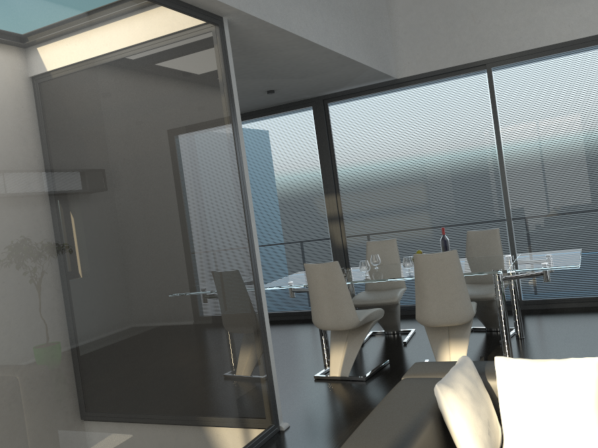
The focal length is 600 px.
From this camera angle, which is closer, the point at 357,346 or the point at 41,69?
the point at 41,69

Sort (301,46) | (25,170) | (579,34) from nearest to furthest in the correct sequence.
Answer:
(25,170), (301,46), (579,34)

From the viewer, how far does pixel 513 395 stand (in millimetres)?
2236

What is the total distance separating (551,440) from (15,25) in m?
2.61

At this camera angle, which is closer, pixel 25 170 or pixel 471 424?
pixel 471 424

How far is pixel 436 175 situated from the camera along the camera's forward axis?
6.66m

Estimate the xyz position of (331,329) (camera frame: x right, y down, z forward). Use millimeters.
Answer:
(264, 847, 4817)

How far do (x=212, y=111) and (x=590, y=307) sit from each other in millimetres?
4519

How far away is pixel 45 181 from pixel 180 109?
1.05m

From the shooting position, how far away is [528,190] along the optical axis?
245 inches

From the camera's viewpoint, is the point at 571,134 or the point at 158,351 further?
the point at 571,134

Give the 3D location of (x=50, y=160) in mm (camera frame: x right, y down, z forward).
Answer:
(-1037, -266, 2508)

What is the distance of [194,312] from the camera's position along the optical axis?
3.25 metres

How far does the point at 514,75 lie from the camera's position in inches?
243

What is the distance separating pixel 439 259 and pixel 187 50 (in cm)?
226

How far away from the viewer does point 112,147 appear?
284 centimetres

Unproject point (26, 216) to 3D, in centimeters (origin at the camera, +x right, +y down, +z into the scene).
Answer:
(-107, -3, 238)

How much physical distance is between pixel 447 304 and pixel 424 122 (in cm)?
288

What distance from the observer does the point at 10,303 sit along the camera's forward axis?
2.28 m

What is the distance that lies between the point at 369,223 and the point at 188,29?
403 centimetres

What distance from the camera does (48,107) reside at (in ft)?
8.29

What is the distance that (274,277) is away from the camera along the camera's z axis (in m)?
7.66

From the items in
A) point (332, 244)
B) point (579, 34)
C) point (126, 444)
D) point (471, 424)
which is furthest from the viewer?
point (332, 244)
